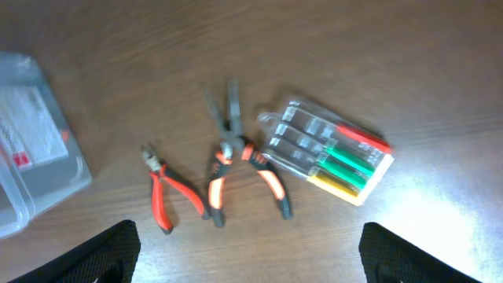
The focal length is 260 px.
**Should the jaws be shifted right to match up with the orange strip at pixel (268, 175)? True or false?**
true

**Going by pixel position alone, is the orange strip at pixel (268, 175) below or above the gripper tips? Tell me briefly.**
In the frame, the orange strip at pixel (268, 175) is above the gripper tips.

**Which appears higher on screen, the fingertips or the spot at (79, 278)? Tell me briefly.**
The fingertips are higher in the picture.

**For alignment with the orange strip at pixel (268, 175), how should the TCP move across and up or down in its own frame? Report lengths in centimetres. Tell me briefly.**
Shift 1.9cm to the right and 7.6cm down.

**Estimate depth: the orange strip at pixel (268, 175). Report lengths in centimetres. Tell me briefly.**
Depth: 27.2cm.

